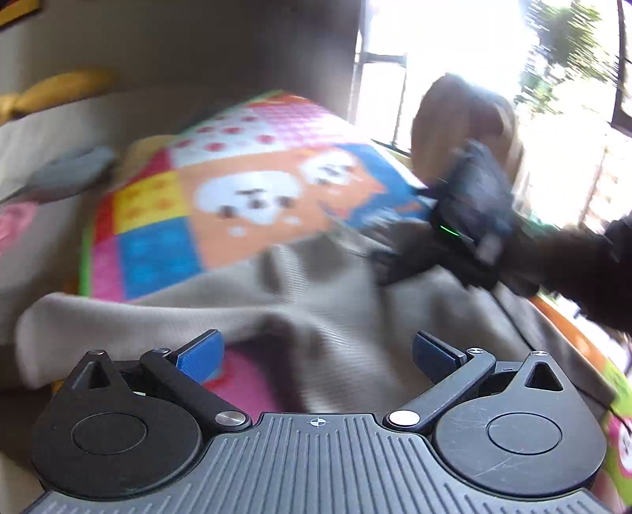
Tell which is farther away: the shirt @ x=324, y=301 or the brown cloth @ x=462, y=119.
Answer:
the brown cloth
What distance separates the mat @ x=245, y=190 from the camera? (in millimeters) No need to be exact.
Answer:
404mm
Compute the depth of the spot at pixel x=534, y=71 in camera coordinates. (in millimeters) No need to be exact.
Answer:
1234mm
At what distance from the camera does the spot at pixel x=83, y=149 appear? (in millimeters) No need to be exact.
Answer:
753mm
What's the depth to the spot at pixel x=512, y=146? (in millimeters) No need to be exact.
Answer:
883mm
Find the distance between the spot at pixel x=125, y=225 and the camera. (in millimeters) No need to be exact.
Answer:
329mm
